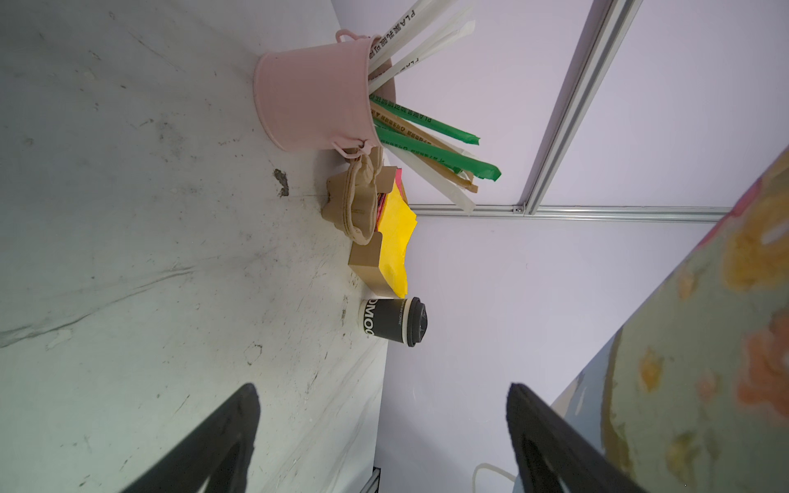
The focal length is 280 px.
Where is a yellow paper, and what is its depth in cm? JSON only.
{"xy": [404, 224], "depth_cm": 68.0}
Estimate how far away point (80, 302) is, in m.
0.150
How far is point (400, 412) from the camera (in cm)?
79.3
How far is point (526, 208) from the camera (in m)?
0.831
